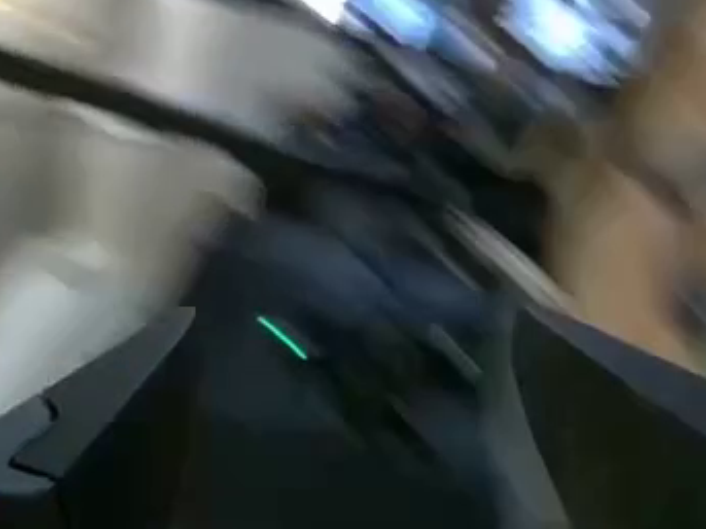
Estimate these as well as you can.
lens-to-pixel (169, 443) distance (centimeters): 9.0
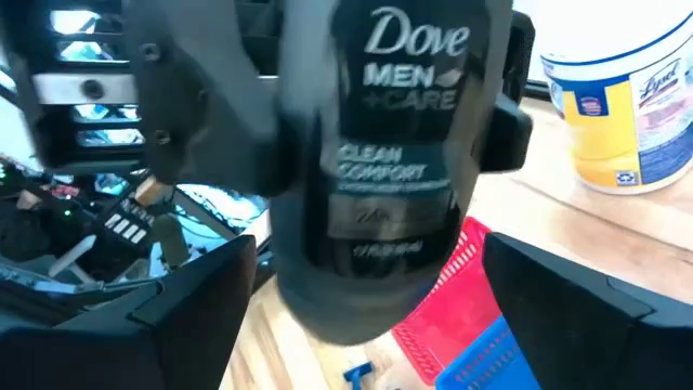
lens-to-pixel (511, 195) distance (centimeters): 45.7
